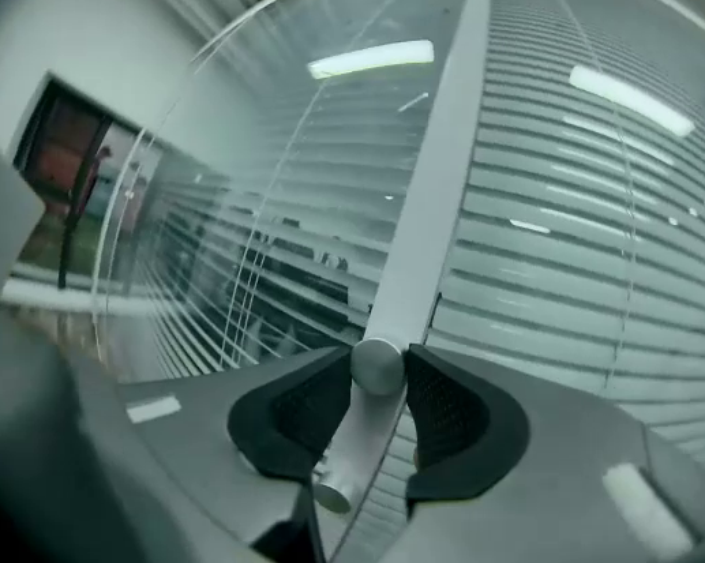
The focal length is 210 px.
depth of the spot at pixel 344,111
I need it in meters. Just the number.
0.170
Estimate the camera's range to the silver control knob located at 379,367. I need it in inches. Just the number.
4.6
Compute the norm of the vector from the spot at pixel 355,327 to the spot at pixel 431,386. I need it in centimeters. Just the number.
7.1
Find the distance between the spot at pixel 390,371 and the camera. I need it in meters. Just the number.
0.115
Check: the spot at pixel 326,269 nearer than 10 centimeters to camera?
Nope.
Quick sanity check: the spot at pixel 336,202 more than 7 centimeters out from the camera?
Yep.
